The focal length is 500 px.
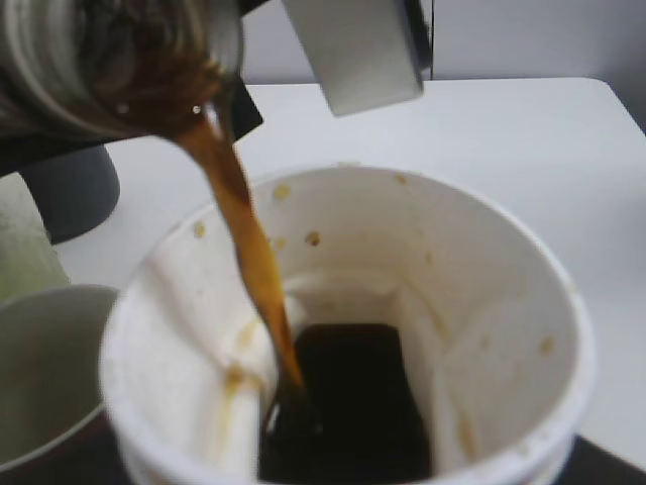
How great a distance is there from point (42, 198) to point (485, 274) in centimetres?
34.9

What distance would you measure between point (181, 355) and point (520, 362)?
55 mm

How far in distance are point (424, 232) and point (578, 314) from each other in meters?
0.032

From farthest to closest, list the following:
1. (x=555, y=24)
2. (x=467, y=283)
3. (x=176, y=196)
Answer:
(x=555, y=24)
(x=176, y=196)
(x=467, y=283)

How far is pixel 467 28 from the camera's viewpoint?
0.598 metres

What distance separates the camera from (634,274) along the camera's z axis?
317mm

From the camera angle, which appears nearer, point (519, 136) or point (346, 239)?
point (346, 239)

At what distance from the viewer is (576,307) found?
71 millimetres

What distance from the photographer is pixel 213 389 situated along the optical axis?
90 mm

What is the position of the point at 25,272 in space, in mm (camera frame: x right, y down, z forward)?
(-144, 23, 243)

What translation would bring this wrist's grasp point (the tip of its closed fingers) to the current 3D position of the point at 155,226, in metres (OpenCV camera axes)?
(-0.131, -0.034, 0.264)

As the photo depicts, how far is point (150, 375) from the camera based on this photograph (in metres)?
0.074

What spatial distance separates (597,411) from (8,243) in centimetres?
29.2

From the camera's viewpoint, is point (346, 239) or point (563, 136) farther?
point (563, 136)

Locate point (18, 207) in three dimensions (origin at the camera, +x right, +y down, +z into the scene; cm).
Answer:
(-14.5, -0.8, 23.9)

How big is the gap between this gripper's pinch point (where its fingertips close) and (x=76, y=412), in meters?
0.148

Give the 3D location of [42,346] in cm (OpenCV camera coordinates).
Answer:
(-11.0, 4.8, 19.7)

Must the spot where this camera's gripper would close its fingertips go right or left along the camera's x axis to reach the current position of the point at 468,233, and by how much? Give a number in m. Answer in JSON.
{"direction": "right", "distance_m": 0.024}

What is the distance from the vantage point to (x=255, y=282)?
9.8cm

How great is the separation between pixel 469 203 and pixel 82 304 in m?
0.163

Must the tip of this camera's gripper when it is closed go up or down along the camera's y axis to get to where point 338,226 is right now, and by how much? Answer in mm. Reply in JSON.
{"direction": "up", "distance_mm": 35}

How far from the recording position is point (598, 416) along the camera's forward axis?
24.2 centimetres

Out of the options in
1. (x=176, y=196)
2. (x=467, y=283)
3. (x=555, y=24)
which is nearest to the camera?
(x=467, y=283)

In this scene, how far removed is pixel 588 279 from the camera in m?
0.315

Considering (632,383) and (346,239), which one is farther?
(632,383)

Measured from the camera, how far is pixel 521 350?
0.260 feet

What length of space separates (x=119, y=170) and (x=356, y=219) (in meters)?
0.414
